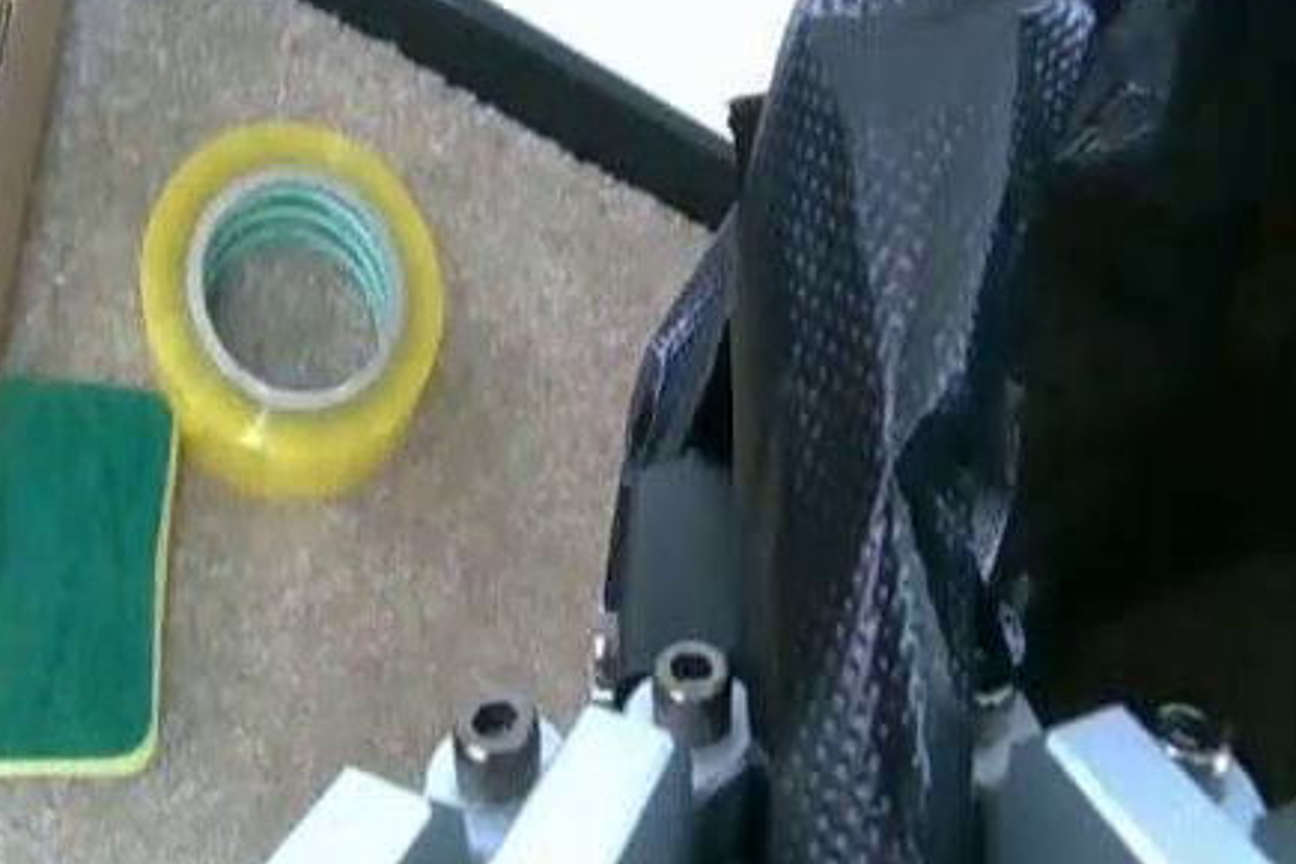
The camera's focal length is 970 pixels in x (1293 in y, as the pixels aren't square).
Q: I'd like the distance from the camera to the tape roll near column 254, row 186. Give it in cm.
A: 41.6 centimetres from the camera.
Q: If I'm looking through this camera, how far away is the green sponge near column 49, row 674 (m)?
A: About 0.349 metres from the camera.
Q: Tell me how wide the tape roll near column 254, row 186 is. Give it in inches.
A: Approximately 4.7 inches.
